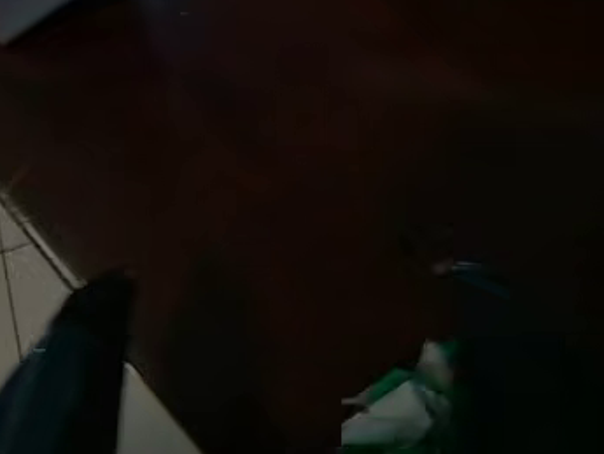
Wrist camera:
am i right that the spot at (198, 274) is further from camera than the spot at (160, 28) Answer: No
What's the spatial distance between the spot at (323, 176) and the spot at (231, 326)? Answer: 0.041 metres
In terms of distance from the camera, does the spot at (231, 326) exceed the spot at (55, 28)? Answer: No
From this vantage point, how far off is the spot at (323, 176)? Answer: 0.162 metres
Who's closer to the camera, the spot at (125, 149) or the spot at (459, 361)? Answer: The spot at (459, 361)
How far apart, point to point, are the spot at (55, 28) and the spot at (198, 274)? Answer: 0.089 metres
